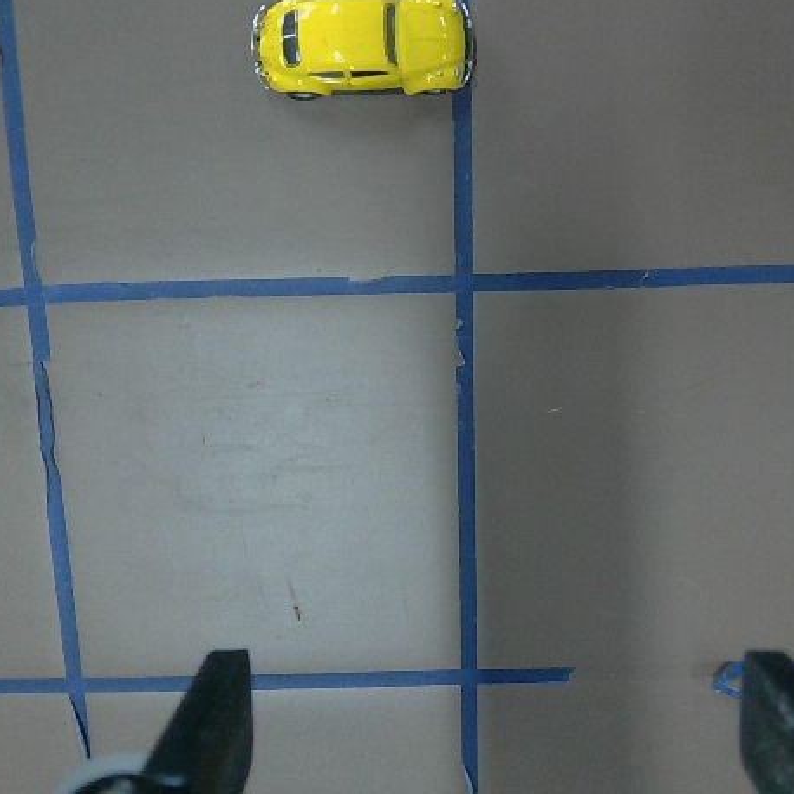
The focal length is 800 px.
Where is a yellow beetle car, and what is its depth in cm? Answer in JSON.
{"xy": [325, 47], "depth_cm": 39.9}
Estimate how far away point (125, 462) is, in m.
0.472
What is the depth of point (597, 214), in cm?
44.7
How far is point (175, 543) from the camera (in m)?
0.481
